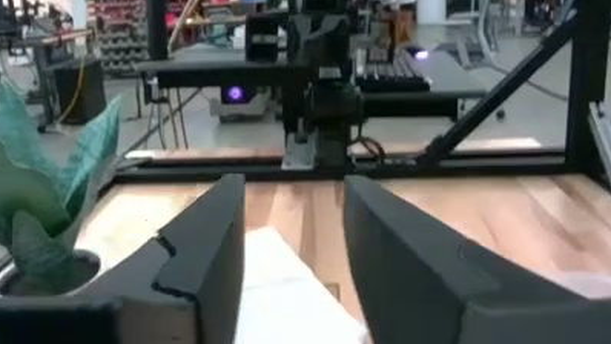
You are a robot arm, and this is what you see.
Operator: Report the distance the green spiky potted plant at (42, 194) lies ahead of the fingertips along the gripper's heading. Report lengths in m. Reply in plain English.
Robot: Moving straight along its axis, the tool tip reaches the level of the green spiky potted plant at (42, 194) after 0.230 m.
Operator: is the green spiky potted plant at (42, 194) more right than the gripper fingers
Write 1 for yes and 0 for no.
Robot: 0
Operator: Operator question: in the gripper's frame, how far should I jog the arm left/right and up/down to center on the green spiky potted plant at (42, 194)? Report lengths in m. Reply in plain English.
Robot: The alignment correction needed for the green spiky potted plant at (42, 194) in the tool frame is 0.167 m to the left and 0.131 m down.
